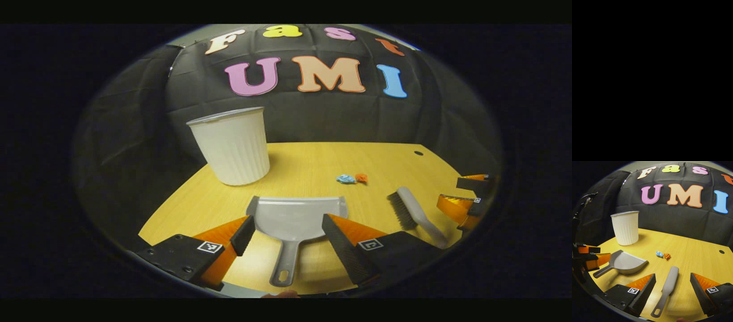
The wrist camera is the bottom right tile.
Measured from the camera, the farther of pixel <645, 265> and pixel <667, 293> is pixel <645, 265>.
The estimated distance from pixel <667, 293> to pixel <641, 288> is 0.13 m.
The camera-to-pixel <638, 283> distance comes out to 0.10 m.
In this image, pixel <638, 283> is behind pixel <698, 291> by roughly 0.04 m.
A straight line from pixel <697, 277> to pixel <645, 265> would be 0.28 m long.
